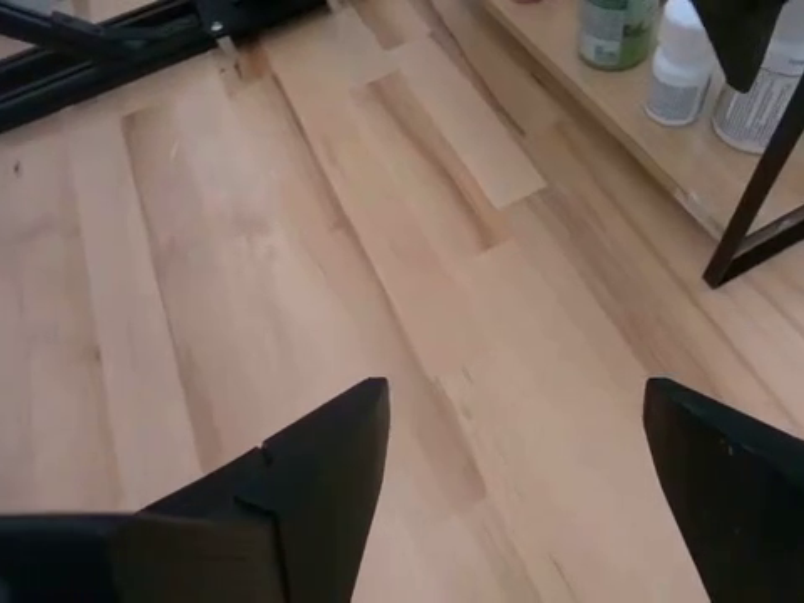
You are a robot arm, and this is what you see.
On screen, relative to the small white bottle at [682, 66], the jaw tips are lower.
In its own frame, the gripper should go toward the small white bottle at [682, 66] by 11 cm to the right and 7 cm up.
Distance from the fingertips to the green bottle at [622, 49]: 32 cm.
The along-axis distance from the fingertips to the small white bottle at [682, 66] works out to 23 cm.
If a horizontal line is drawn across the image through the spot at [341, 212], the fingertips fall below it.
